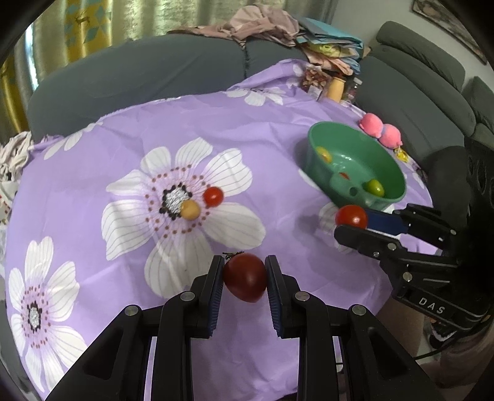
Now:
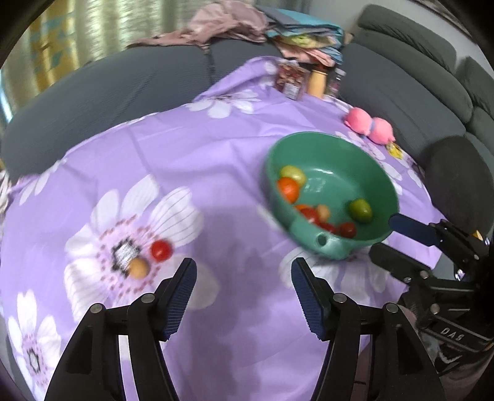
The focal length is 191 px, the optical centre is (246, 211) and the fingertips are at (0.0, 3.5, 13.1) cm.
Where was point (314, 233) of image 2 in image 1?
[348, 186]
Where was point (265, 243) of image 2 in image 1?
[306, 197]
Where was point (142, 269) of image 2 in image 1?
[195, 211]
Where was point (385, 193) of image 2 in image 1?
[395, 179]
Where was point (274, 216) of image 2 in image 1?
[312, 179]
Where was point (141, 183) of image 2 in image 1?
[194, 142]
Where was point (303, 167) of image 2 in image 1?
[329, 151]
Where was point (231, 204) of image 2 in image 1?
[276, 167]
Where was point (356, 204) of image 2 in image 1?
[371, 184]
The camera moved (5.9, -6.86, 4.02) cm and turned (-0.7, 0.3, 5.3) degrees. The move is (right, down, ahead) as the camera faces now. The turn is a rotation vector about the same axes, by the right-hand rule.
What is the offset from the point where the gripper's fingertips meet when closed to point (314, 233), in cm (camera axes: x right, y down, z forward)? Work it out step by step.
In image 1: (348, 186)
Lens distortion: too large to triangulate
Depth ≈ 17.9 cm
Right of the camera ≈ 6.7 cm
Down from the camera ≈ 2.2 cm
From the fingertips = (right, down, depth) − fingertips = (6.7, 2.2, 17.9) − (0.0, 3.5, 13.1) = (6.7, -1.3, 4.8) cm
If I closed now, would that point be between the fingertips? no
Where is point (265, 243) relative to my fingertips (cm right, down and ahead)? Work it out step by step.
In image 1: (306, 197)
Lens distortion: small
Corrected for the turn = (306, 197) rotated by (0.7, -0.3, -5.3) degrees = (303, 189)
Disparity in y = 189 − 243 = -54 px
Pixels from centre = 189 − 211 = -22 px
Depth = (focal length × move down − pixels from centre × move ahead) ÷ disparity = (191 × (-6.86) − (-22) × 4.02) ÷ (-54) = (-1310.26 − (-88.44)) ÷ (-54) = -1221.82 ÷ (-54) = 22.6 cm
Right of the camera = (x − centre x) × depth ÷ focal length = (265 − 246) × 22.6 ÷ 191 = 2.2 cm
Down from the camera = (y − centre y) × depth ÷ focal length = (243 − 211) × 22.6 ÷ 191 = 3.8 cm
From the fingertips = (right, down, depth) − fingertips = (2.2, 3.8, 22.6) − (0.0, 3.5, 13.1) = (2.2, 0.3, 9.5) cm
If I closed now, would that point be between the fingertips? no
